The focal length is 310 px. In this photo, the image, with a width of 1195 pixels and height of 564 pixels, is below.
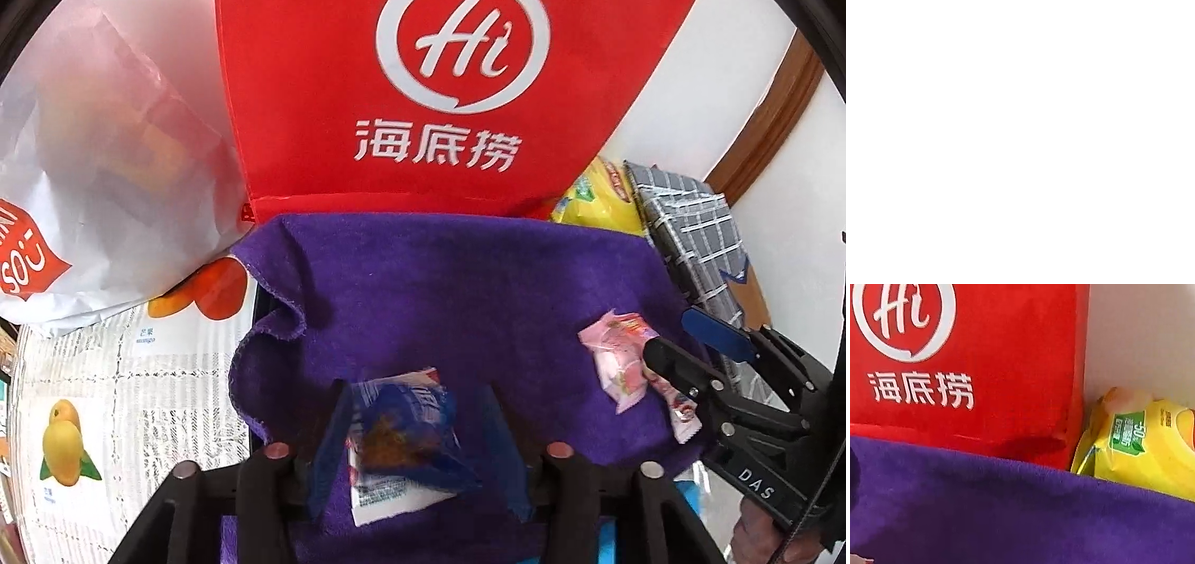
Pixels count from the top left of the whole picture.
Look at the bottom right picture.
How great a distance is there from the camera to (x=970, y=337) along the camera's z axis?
18.5 cm

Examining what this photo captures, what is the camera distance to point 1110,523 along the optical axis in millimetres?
204

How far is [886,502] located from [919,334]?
140 mm

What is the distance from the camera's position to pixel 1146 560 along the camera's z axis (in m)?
0.182

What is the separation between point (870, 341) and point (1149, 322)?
225mm

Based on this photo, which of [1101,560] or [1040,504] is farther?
[1040,504]

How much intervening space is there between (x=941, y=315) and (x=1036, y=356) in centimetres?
6.4

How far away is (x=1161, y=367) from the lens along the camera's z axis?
0.275 m

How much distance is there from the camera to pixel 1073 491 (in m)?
0.213

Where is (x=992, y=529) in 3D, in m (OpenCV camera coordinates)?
(-0.022, 0.075, 0.214)

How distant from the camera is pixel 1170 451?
0.732ft

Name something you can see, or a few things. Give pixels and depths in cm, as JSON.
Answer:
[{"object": "red Hi bag", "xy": [939, 320], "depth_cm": 18.4}, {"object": "yellow chip bag", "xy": [1162, 453], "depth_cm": 22.2}, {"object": "purple cloth", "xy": [1031, 514], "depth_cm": 22.1}]

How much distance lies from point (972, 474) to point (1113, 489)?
10.4cm

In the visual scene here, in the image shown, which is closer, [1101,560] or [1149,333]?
[1101,560]

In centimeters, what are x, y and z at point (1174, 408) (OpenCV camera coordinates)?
(13.4, -2.0, 26.0)

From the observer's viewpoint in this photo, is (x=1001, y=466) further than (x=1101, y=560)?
Yes

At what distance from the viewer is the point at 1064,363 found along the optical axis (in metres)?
0.178

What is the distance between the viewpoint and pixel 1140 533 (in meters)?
0.194
